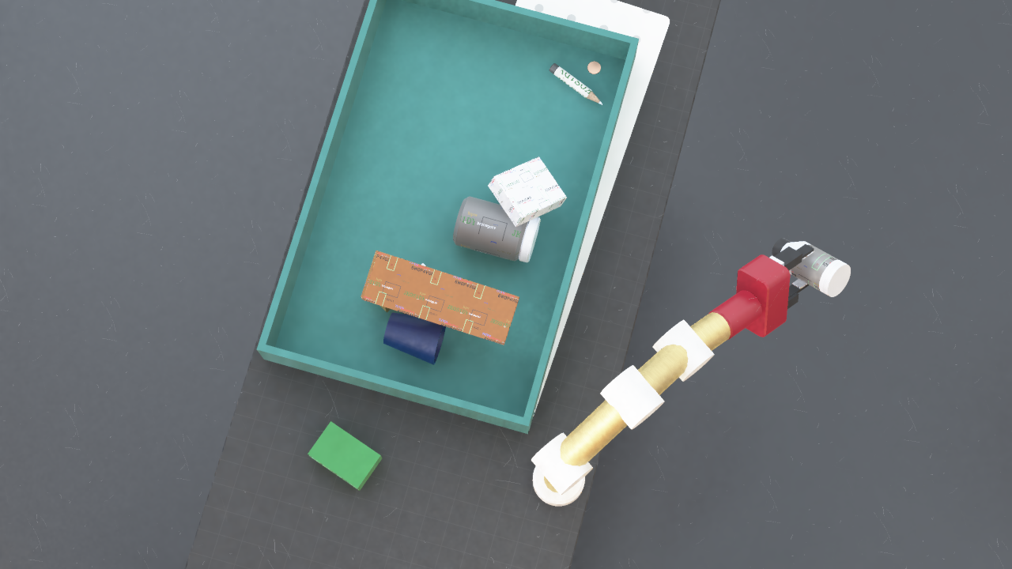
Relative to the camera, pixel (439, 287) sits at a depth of 240 cm.
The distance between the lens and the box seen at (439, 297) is 240 cm.
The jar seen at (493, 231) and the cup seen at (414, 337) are 19 cm apart.
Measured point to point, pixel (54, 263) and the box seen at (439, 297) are 111 cm apart.
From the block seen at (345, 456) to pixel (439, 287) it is 28 cm.
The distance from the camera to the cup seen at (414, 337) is 247 cm.
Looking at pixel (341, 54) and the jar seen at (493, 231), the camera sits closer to the jar seen at (493, 231).
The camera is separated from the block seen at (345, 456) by 246 cm.
